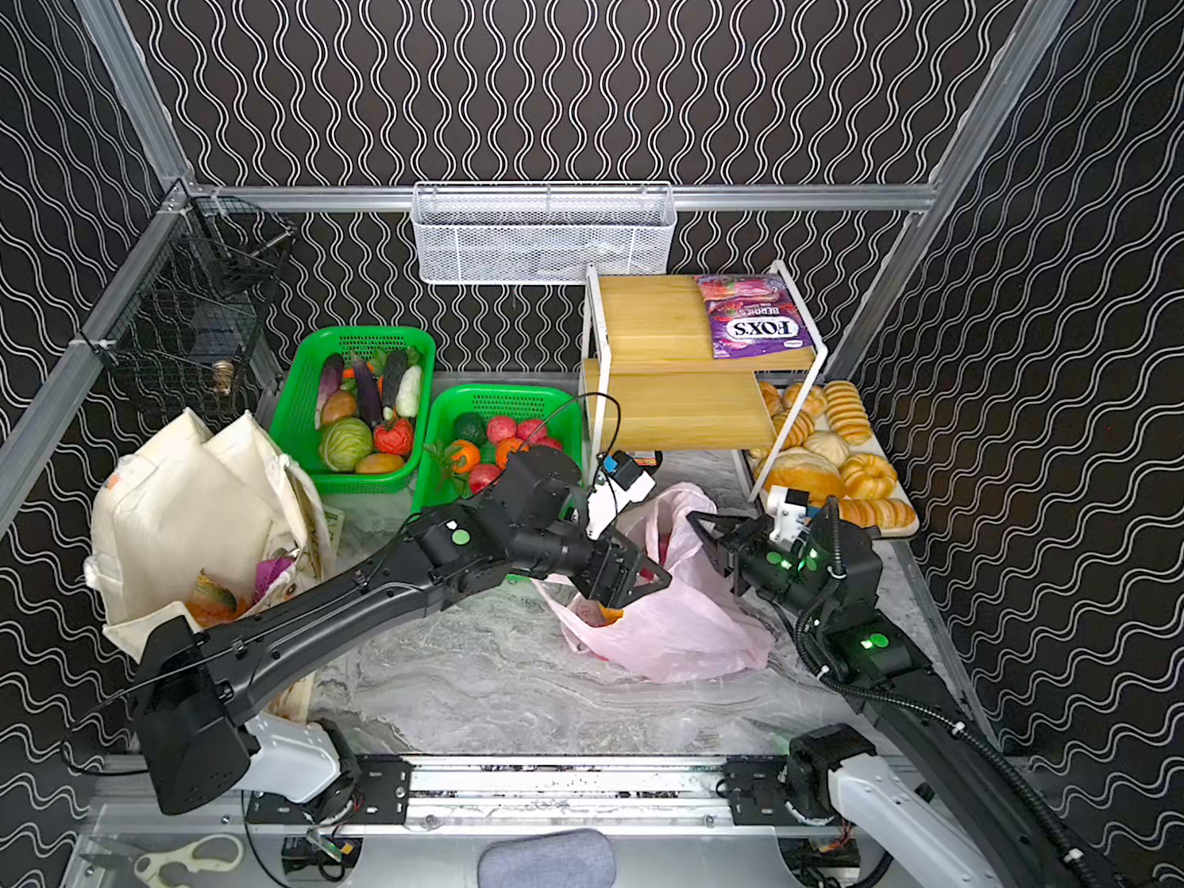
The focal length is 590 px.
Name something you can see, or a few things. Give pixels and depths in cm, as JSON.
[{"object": "green cabbage", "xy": [344, 441], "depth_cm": 100.8}, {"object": "purple eggplant", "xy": [368, 396], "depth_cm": 113.7}, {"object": "brown mango", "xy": [369, 463], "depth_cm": 100.9}, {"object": "white wooden two-tier shelf", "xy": [672, 362], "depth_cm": 78.7}, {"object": "purple Fox's berries candy bag", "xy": [750, 314], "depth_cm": 80.2}, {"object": "red tomato", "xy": [394, 436], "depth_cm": 104.8}]
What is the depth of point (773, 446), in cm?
91.5
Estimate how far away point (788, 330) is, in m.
0.79
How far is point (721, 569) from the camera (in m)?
0.71
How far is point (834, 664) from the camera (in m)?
0.57
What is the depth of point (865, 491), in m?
1.01
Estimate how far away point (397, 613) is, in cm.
48.9
